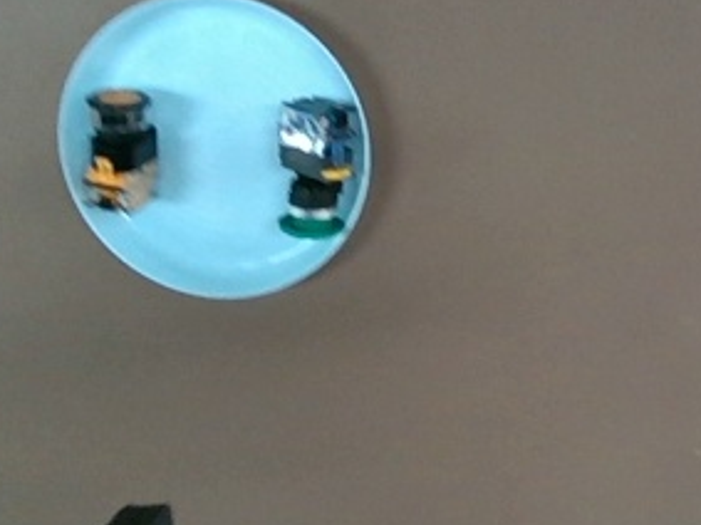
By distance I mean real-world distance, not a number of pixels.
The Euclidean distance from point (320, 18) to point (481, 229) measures 16.0 cm.
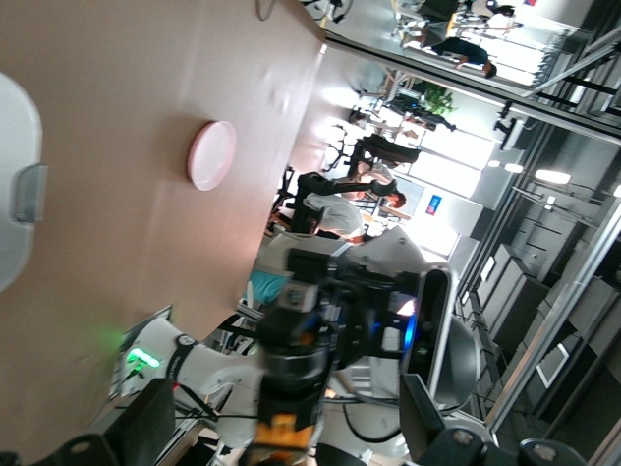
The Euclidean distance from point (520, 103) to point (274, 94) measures 86.8 cm.
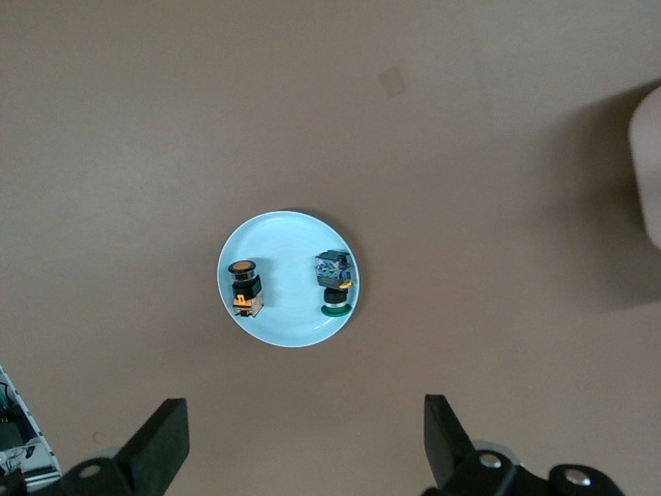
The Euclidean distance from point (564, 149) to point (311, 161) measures 29.6 cm.
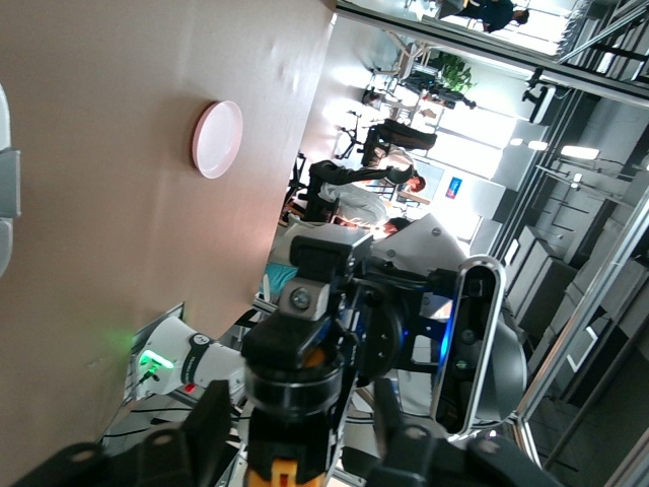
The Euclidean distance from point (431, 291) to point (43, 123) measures 54.8 cm.
